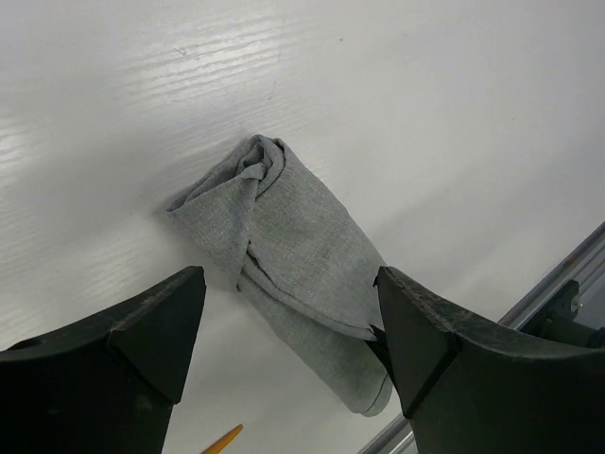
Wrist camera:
[request] Grasp planning: width of the grey cloth seen at column 286, row 243? A rough figure will do.
[reply] About 10 cm.
[request] the depth at the grey cloth seen at column 286, row 243? A rough figure will do.
[reply] About 25 cm.
